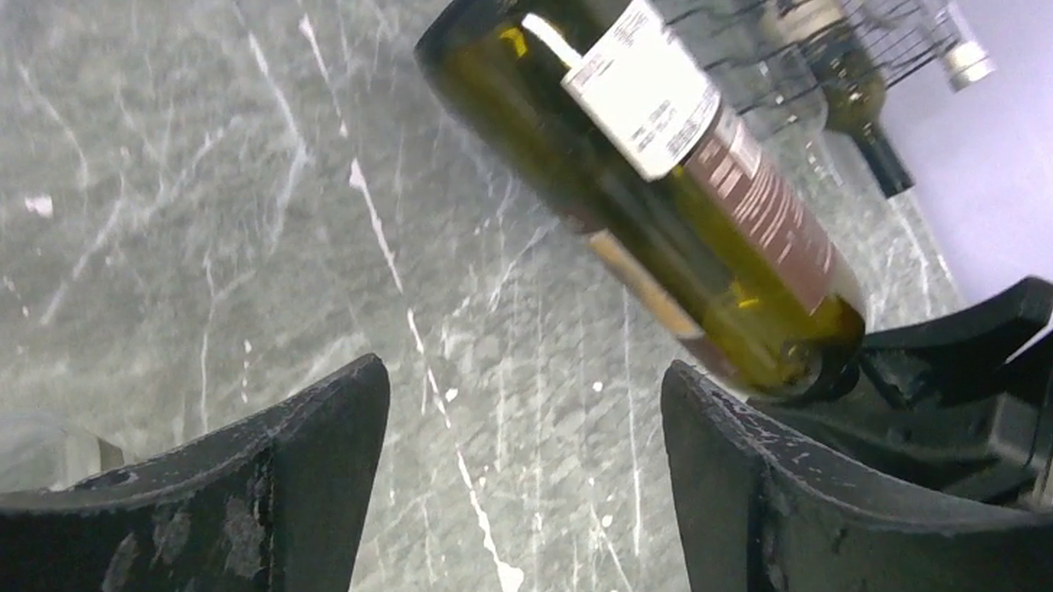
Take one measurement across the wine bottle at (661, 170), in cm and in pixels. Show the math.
Actual span ≈ 6.9 cm
Edge pixels: (588, 243), (727, 106)
Span in the image = √((727 - 588)² + (243 - 106)²) = 195 px
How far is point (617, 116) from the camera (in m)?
0.201
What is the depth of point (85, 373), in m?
0.335
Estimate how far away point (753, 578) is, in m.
0.085
